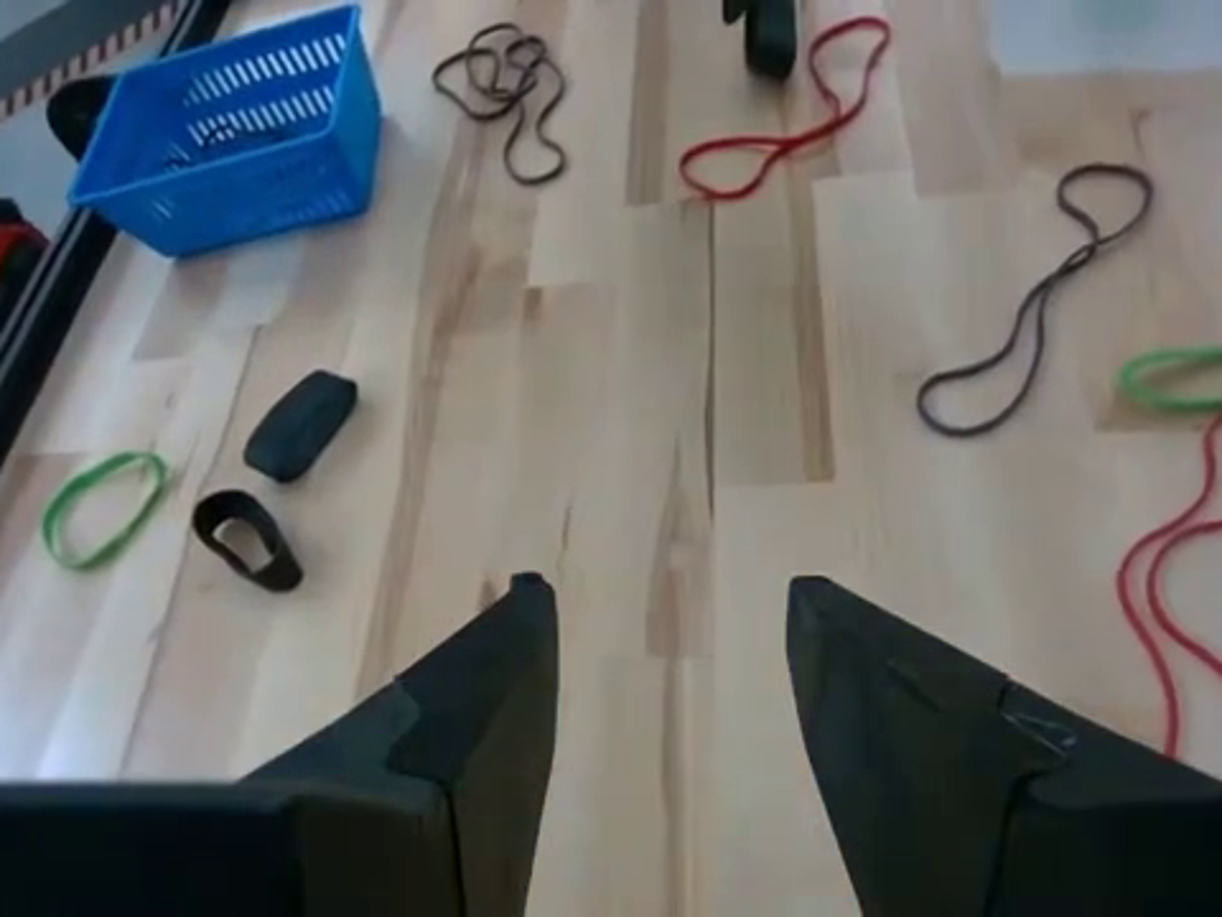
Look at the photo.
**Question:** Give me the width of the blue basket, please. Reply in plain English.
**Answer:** For the blue basket, the width is 15.9 cm.

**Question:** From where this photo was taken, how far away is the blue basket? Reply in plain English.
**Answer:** By my estimate, the blue basket is 48.4 cm from the camera.

